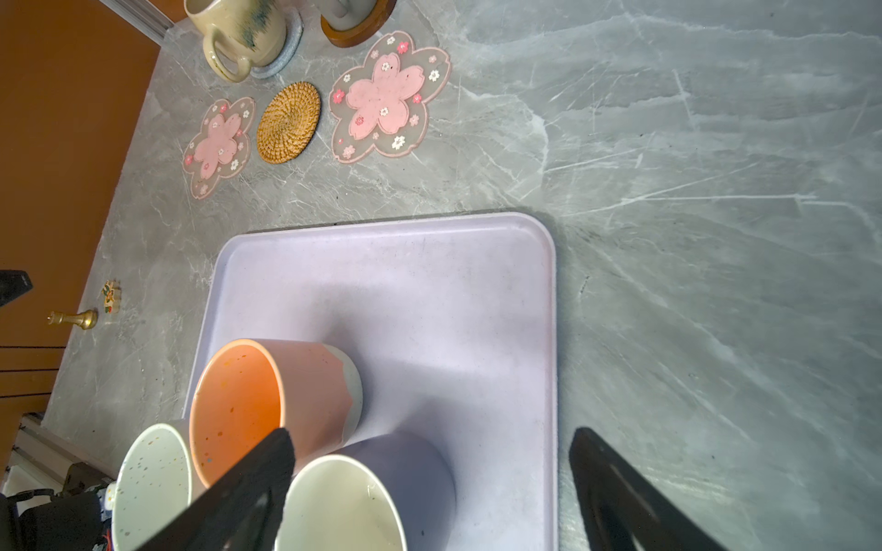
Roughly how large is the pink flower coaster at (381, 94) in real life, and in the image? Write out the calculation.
True size: about 14.4 cm
Edge pixels: (358, 160), (409, 36)
Apparent size = sqrt((409 - 358)^2 + (160 - 36)^2) = 134 px
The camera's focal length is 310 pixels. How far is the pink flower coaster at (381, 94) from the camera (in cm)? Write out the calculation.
Distance = focal length * true size / apparent size = 310 * 14.4 / 134 = 33.3 cm
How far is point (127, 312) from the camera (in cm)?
45.6
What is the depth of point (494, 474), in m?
0.217
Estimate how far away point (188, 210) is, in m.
0.449
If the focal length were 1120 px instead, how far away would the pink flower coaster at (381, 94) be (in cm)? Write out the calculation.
Distance = focal length * true size / apparent size = 1120 * 14.4 / 134 = 120.4 cm
